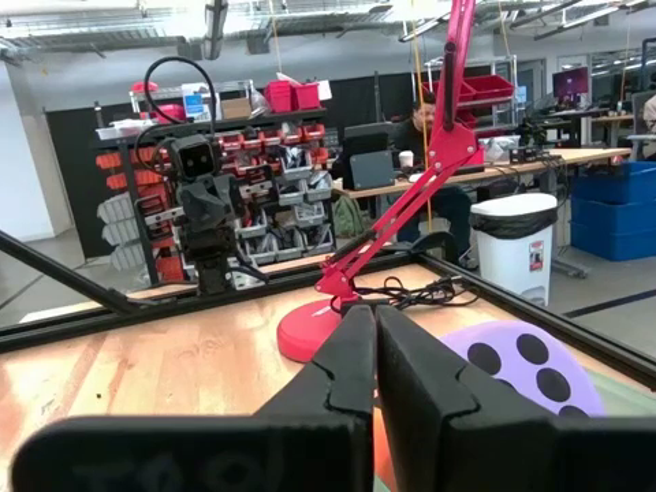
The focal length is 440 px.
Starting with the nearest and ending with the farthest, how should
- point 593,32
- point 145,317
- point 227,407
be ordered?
point 227,407, point 145,317, point 593,32

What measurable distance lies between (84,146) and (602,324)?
382.1 cm

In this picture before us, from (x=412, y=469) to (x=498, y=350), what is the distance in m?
0.168

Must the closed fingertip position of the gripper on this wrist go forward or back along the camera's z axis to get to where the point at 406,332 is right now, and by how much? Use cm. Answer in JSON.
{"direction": "back", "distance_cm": 2.2}

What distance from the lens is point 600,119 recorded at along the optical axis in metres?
4.453

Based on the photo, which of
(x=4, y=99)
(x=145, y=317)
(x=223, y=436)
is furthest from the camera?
(x=4, y=99)

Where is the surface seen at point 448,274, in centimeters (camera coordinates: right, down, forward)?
(19.1, 4.5, 70.0)

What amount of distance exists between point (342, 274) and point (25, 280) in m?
3.997

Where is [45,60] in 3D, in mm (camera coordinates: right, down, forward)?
(-2856, -1872, 4473)

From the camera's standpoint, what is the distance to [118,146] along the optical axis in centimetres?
238.5

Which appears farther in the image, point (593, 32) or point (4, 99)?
point (593, 32)

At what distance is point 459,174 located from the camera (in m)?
2.364

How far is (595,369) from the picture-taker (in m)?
0.422

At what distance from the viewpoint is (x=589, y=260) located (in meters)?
2.825

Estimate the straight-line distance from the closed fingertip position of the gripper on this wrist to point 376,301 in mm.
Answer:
466

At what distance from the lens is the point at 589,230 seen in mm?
2893

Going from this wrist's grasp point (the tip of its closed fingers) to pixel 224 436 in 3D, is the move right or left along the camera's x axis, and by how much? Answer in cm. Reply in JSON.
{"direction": "left", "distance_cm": 1.9}

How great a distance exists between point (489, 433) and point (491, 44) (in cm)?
557.0

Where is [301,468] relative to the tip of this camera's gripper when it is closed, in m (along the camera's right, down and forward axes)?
(-0.013, -0.002, -0.073)

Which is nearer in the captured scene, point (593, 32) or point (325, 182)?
point (325, 182)

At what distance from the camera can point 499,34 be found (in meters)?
4.835

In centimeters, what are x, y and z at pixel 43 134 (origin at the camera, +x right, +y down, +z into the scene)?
(-297.6, -116.1, 461.4)

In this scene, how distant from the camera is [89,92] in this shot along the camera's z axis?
4571 mm

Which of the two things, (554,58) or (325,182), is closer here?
(325,182)

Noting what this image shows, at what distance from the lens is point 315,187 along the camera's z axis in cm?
225.2

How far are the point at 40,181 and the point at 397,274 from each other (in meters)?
4.964

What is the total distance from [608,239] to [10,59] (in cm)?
550.5
